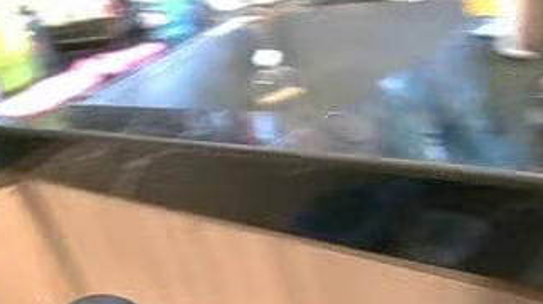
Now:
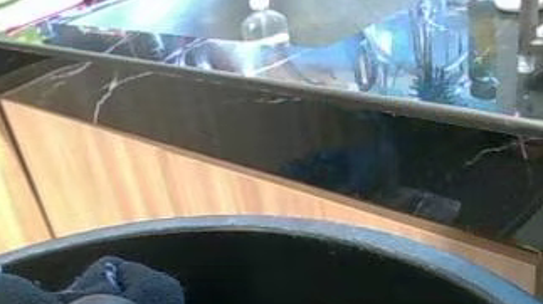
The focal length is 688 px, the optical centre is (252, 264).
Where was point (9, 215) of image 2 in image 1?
[44, 289]
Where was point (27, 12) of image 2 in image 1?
[48, 95]
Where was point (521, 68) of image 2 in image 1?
[536, 118]
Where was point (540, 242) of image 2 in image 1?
out of view
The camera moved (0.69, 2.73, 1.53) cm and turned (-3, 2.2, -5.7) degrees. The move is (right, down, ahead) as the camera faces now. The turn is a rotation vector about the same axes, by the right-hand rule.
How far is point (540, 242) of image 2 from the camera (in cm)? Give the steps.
In image 1: out of view, so can't triangulate
Estimated depth ~ 46.0 cm
